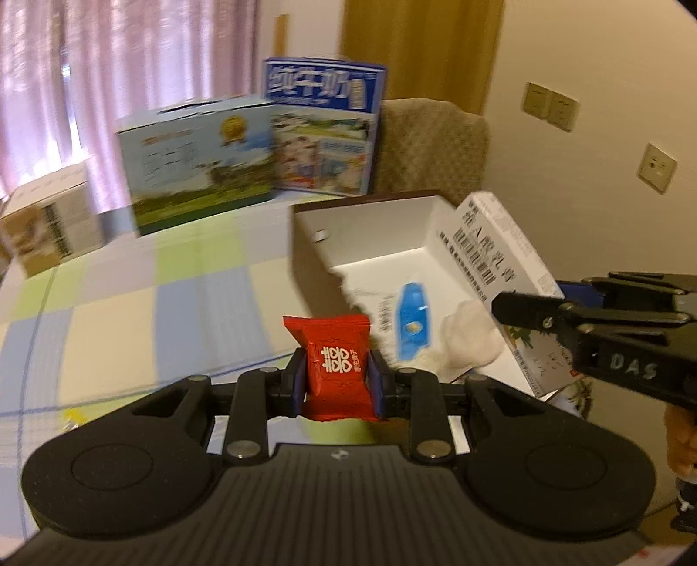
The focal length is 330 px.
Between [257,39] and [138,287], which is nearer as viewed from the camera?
[138,287]

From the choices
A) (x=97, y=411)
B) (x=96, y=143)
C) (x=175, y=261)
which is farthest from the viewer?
(x=96, y=143)

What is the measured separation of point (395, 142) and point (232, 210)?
0.407m

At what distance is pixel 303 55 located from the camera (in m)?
0.716

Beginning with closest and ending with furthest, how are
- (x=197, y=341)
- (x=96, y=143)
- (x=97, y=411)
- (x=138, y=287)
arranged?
(x=97, y=411), (x=197, y=341), (x=138, y=287), (x=96, y=143)

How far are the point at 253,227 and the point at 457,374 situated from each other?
400mm

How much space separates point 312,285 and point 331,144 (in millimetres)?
339

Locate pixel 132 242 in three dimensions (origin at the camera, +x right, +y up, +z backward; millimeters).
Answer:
(-363, 60, -484)

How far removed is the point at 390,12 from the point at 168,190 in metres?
0.596

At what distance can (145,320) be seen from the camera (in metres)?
0.371

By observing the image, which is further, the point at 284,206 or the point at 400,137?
the point at 400,137

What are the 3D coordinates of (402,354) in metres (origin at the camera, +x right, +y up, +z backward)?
(0.071, -0.088, -0.357)

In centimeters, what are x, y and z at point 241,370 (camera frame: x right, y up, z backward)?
(-11.1, -10.5, -34.3)

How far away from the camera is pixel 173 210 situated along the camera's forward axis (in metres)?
0.510

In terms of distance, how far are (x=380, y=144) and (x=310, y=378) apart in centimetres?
66.5

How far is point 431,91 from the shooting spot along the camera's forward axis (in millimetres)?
720

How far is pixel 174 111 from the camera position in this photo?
1.455 feet

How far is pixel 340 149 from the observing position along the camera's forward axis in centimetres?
59.1

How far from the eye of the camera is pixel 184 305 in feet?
1.314

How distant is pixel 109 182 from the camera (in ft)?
3.826

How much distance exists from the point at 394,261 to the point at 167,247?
37.3cm

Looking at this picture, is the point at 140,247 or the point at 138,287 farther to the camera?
the point at 140,247

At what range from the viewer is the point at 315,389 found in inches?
5.08
